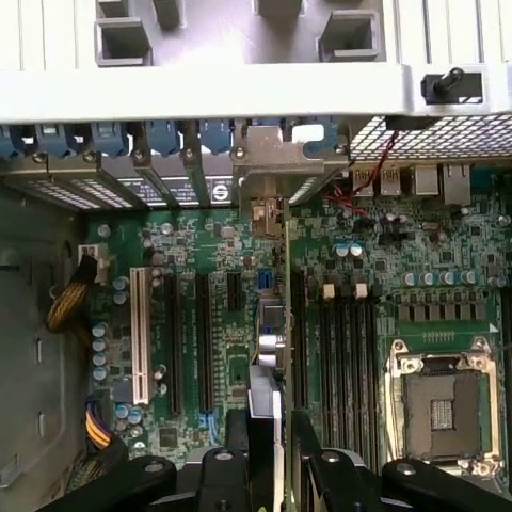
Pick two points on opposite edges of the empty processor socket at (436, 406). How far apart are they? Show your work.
True size ≈ 7.7 cm
Opposite edges: (385, 409), (497, 404)
Size in pixels = sqrt((497 - 385)^2 + (409 - 404)^2) = 112 px
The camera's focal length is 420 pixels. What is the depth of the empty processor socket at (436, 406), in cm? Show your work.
Distance = focal length * true size / size in pixels = 420 * 7.7 / 112 = 28.9 cm
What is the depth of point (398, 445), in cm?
27.6
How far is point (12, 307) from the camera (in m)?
0.19
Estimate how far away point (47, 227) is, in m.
0.23
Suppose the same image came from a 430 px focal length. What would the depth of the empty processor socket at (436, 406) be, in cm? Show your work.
Distance = focal length * true size / size in pixels = 430 * 7.7 / 112 = 29.6 cm
